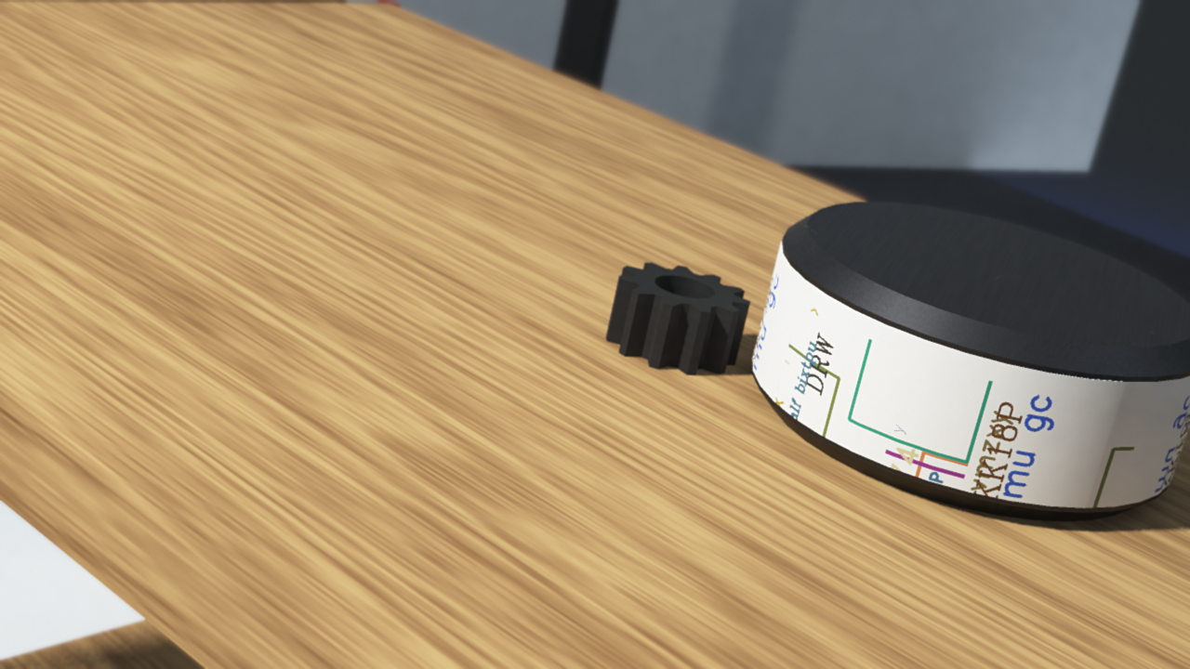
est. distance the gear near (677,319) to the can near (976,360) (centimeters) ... 6.9
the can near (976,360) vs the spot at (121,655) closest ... can near (976,360)
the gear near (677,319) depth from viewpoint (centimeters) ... 37.1
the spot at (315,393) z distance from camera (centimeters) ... 32.8
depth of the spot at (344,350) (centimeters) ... 34.9
